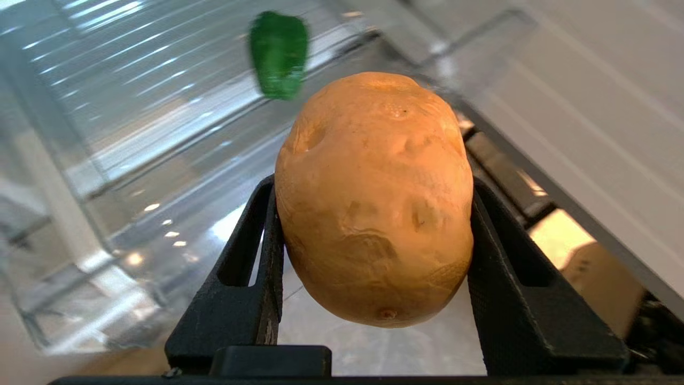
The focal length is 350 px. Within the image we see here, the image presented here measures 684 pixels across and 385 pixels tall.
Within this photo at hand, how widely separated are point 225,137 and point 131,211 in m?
0.148

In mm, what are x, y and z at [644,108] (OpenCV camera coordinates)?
(261, -74, 297)

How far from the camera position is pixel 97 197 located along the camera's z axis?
0.429 m

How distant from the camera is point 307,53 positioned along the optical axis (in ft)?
1.311

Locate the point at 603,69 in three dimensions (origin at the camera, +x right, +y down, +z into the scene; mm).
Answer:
(231, -110, 304)

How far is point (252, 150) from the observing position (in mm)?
476

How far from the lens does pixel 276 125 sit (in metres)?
0.489

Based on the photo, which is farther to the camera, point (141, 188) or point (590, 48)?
point (141, 188)

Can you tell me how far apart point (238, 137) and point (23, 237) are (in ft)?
0.891

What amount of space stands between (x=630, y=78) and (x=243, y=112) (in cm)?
43.3

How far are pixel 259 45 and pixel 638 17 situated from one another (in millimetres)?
338

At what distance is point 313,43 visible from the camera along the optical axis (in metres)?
0.495

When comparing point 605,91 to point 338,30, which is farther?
point 338,30

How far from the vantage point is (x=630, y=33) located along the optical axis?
0.894ft

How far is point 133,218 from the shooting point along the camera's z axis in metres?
0.422

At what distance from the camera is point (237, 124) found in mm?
483
